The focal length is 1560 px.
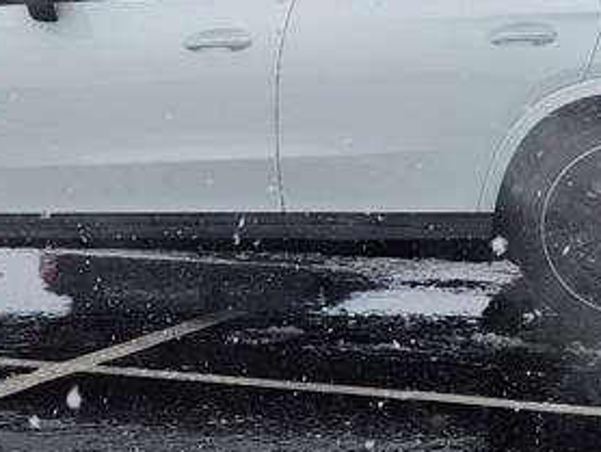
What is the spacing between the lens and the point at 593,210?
614 centimetres

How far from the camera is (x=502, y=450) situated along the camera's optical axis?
4.51 metres

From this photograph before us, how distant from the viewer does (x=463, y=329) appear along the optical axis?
6358mm

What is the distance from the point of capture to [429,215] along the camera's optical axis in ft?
20.2

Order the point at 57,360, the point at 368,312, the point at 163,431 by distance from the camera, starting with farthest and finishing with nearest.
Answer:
1. the point at 368,312
2. the point at 57,360
3. the point at 163,431

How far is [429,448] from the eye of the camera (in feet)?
14.8

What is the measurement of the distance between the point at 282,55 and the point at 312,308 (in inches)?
51.4

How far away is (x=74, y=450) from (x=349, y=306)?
2.63m

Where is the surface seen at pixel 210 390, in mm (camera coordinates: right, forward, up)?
(-299, 5222, -545)

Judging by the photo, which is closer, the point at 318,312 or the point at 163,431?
the point at 163,431

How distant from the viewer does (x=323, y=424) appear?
4.78 meters

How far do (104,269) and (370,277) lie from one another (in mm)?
1351

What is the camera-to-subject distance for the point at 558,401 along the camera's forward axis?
513 cm

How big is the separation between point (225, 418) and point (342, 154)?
1.60m

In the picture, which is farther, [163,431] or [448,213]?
[448,213]

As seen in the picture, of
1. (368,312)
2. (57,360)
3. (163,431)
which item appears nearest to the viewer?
(163,431)

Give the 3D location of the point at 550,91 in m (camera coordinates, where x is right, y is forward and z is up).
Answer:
(0.97, 6.06, 0.52)

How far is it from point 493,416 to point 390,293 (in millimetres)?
2415

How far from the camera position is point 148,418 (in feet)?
15.8

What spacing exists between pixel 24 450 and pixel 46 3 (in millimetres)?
2277

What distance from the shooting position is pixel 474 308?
22.6 ft

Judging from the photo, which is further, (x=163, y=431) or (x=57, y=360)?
(x=57, y=360)

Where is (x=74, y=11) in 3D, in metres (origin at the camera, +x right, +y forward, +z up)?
(-0.91, 6.21, 0.86)
